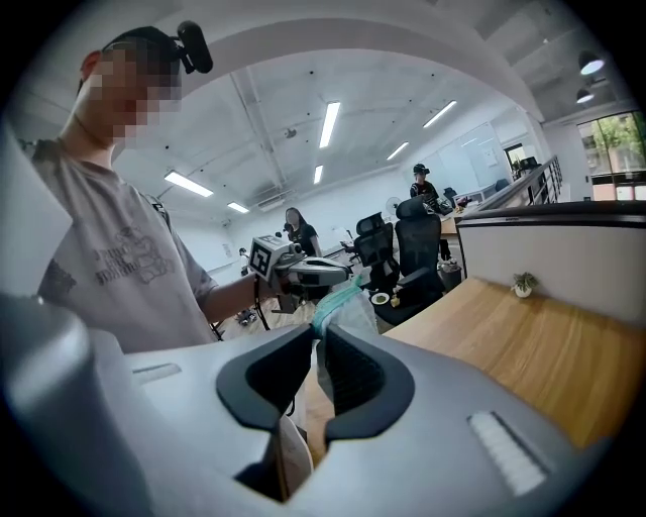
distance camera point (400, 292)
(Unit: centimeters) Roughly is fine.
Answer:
116 cm
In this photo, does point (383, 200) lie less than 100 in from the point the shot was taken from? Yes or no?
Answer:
no
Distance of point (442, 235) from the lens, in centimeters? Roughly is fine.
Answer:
124 cm
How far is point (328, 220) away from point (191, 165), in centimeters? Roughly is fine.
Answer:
460 cm
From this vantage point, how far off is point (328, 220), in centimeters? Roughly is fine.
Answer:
580 cm
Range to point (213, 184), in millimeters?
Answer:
3261 mm
